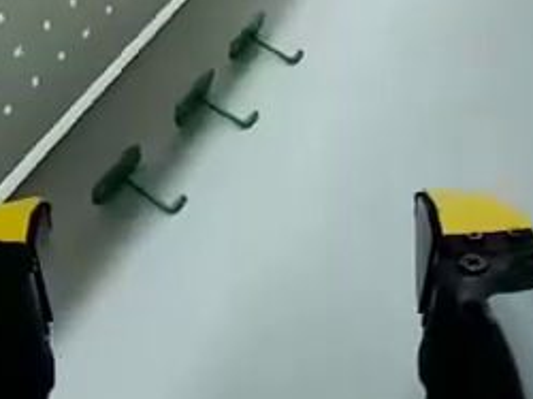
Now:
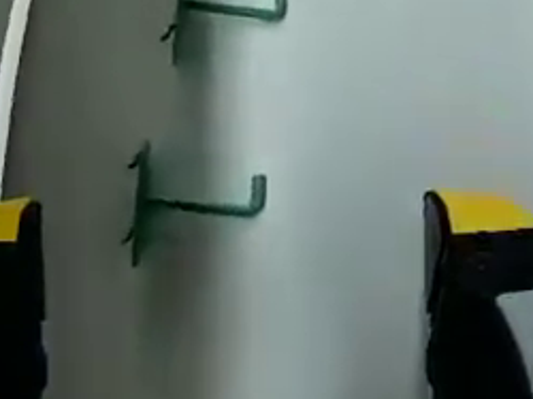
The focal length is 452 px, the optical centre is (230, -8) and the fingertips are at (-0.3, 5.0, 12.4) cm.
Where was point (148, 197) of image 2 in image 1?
[125, 176]
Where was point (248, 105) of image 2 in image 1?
[202, 161]
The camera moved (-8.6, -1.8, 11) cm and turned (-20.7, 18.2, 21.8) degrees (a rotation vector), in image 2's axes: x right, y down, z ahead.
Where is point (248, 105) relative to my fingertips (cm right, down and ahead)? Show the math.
Match in image 1: (202, 161)
Lens distortion: small
Corrected for the turn = (202, 161) rotated by (20.7, -18.2, -21.8) degrees = (94, 23)
Disparity in x = 94 - 248 = -154 px
Pixels from centre = 94 - 230 = -136 px
Depth = (focal length · move right - pixels from centre · move ahead) / disparity = (452 · (-8.6) - (-136) · 11) / (-154) = (-3887.2 - (-1496)) / (-154) = -2391.2 / (-154) = 15.5 cm
Right of the camera = (x - centre x) · depth / focal length = (248 - 230) · 15.5 / 452 = 0.6 cm
Down from the camera = (y - centre y) · depth / focal length = (105 - (-8)) · 15.5 / 452 = 3.9 cm
From the fingertips = (right, down, depth) - fingertips = (0.6, 3.9, 15.5) - (-0.3, 5.0, 12.4) = (0.9, -1.1, 3.1) cm
Is that point where the fingertips would close? no
